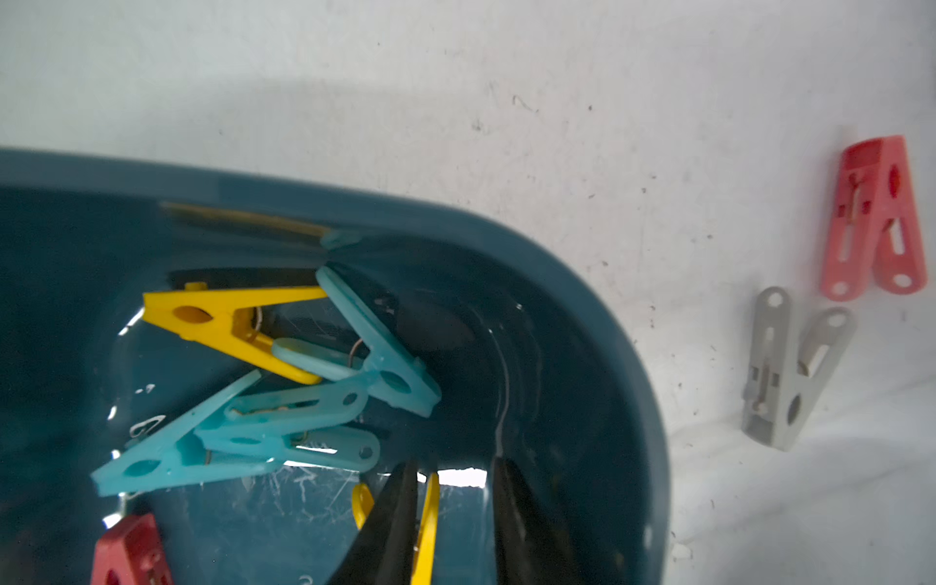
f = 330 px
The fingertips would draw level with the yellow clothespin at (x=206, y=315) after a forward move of 2.7 cm.
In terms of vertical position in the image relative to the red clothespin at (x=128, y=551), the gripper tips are further up.
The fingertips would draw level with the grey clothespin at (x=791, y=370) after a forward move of 3.4 cm.
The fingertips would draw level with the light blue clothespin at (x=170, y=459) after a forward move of 0.9 cm.
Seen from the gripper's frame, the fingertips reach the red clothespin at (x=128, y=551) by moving 11.0 cm left, 3.2 cm down and 0.2 cm back.
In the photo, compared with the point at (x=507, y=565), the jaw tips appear higher.
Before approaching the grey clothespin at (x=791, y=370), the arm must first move 12.2 cm right and 1.0 cm up.
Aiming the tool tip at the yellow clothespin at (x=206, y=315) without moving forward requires 8.1 cm left and 3.5 cm up.
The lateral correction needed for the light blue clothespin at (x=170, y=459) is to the left.
